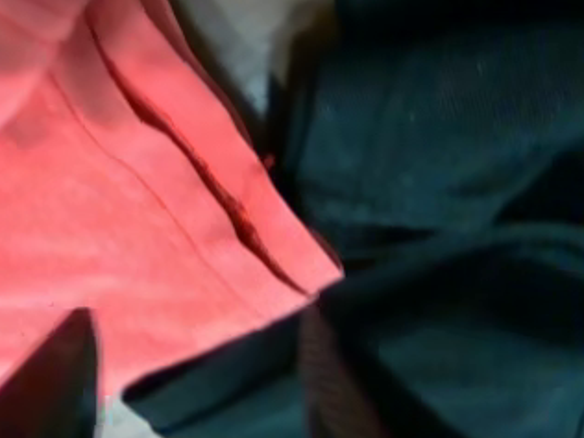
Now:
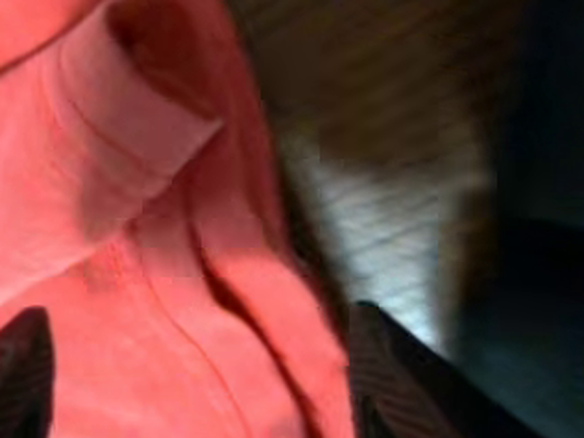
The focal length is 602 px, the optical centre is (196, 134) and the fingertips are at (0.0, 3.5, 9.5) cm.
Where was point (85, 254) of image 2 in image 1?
[13, 109]
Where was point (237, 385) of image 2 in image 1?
[172, 198]
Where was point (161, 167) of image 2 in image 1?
[68, 5]
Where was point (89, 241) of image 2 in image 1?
[14, 95]
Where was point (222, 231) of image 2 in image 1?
[133, 55]
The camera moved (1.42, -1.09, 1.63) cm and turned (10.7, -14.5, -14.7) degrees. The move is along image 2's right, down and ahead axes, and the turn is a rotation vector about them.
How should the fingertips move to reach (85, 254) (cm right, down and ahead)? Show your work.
In image 1: (13, 109)
Lens distortion: small
With the camera's turn undone = (13, 109) rotated by (-10.7, 14.5, 14.7) degrees = (167, 195)
Disparity in x = 167 - 85 = 82 px
Pixels from centre = 167 - 196 = -29 px
Depth = (focal length × move right - pixels from centre × move ahead) / disparity = (602 × 1.42 - (-29) × 1.63) / 82 = (854.84 - (-47.27)) / 82 = 902.11 / 82 = 11.0 cm
Right of the camera = (x - centre x) × depth / focal length = (85 - 196) × 11.0 / 602 = -2.0 cm
Down from the camera = (y - centre y) × depth / focal length = (254 - 134) × 11.0 / 602 = 2.2 cm
Offset = (right, down, depth) - fingertips = (-2.0, 2.2, 11.0) - (0.0, 3.5, 9.5) = (-2.0, -1.3, 1.5) cm
Is that point where the fingertips would close? no
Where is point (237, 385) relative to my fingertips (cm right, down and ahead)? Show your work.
In image 1: (172, 198)
Lens distortion: small
With the camera's turn undone = (172, 198) rotated by (-10.7, 14.5, 14.7) degrees = (295, 329)
Disparity in x = 295 - 237 = 58 px
Pixels from centre = 295 - 196 = 99 px
Depth = (focal length × move right - pixels from centre × move ahead) / disparity = (602 × 1.42 - 99 × 1.63) / 58 = (854.84 - 161.37) / 58 = 693.47 / 58 = 12.0 cm
Right of the camera = (x - centre x) × depth / focal length = (237 - 196) × 12.0 / 602 = 0.8 cm
Down from the camera = (y - centre y) × depth / focal length = (385 - 134) × 12.0 / 602 = 5.0 cm
Offset = (right, down, depth) - fingertips = (0.8, 5.0, 12.0) - (0.0, 3.5, 9.5) = (0.8, 1.5, 2.5) cm
Is that point where the fingertips would close? no
